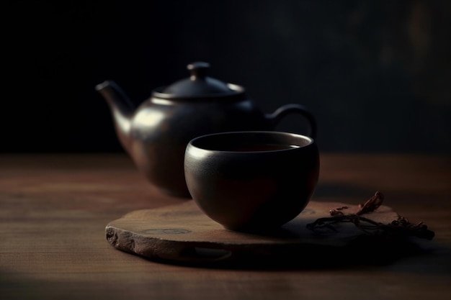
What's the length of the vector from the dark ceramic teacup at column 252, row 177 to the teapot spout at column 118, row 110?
10.1 inches
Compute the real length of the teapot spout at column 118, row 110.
2.5 inches
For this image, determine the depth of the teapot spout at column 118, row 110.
38.0 inches
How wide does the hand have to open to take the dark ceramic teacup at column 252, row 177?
3.3 inches
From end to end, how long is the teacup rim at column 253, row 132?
3.3 inches
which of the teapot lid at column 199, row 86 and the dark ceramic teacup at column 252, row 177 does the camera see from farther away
the teapot lid
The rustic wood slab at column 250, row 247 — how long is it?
7.6 inches
